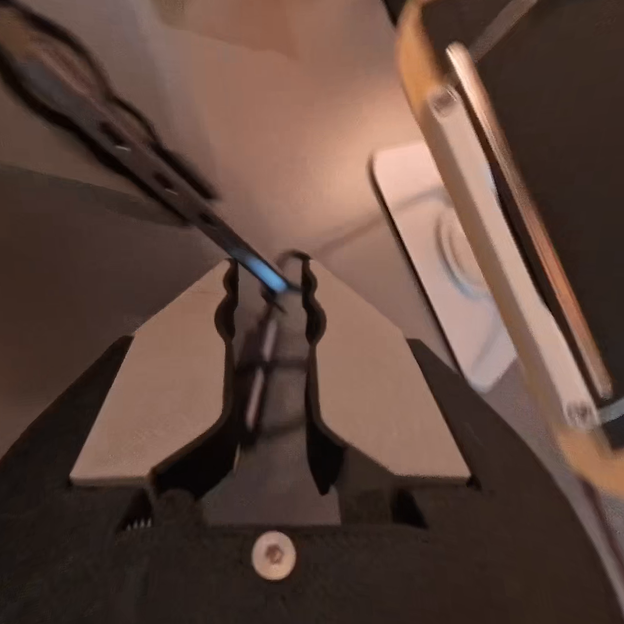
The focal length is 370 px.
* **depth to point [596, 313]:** 22.8 centimeters
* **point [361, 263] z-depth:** 28.2 centimeters
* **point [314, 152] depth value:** 27.7 centimeters
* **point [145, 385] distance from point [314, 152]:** 24.5 centimeters
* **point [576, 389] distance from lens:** 22.3 centimeters
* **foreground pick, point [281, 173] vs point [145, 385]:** Point [145, 385]
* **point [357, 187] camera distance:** 30.0 centimeters
